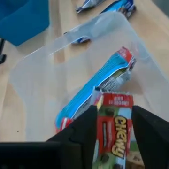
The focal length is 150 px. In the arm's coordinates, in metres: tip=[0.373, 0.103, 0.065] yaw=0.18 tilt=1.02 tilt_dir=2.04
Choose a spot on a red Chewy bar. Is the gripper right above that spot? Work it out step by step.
Red Chewy bar: at (112, 131)
Spot straight below the gripper: (116, 112)
Error right in the picture ≈ -0.003 m
Error up in the picture ≈ -0.014 m
Picture right, in the arm's axes = (cos(yaw), sin(yaw)) = (cos(0.18), sin(0.18)) = (0.984, 0.179)
Picture up, in the arm's axes = (-sin(yaw), cos(yaw)) = (-0.179, 0.984)
Move = error right × picture right + error up × picture up = -0.003 × (0.984, 0.179) + (-0.014) × (-0.179, 0.984) = (0.000, -0.014) m
New position = tip + move = (0.373, 0.103) + (0.000, -0.014) = (0.373, 0.089) m
Distance to move = √(0.000² + (-0.014)²) = 0.014 m
Lined up (within 0.02 m)? 0.014 < 0.02, so yes
